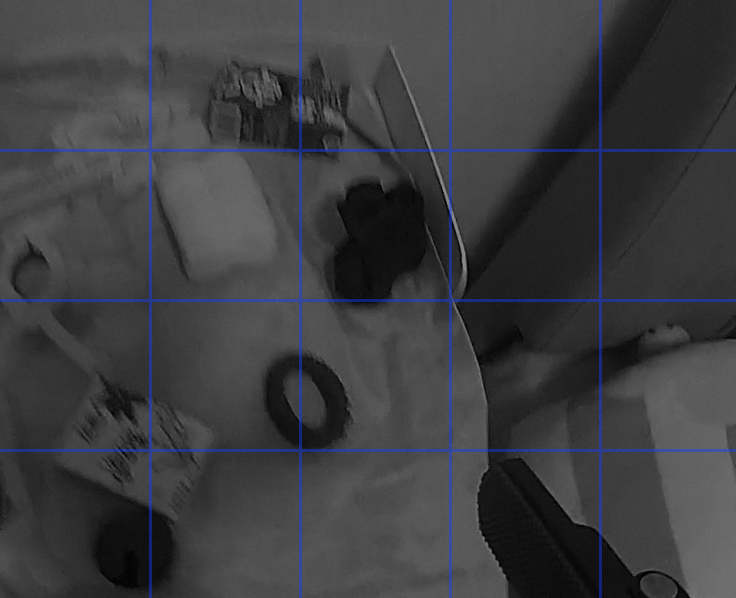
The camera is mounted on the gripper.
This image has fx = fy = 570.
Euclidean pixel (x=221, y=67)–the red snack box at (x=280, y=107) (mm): 70
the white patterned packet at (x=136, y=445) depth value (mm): 227
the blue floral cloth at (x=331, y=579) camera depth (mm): 240
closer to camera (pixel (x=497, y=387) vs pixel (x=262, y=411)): pixel (x=262, y=411)
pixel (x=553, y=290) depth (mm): 511
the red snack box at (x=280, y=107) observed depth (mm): 334
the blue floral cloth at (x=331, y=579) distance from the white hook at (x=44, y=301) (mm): 207
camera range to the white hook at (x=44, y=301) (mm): 269
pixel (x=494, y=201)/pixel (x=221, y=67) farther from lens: pixel (x=494, y=201)
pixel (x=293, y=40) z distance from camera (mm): 360
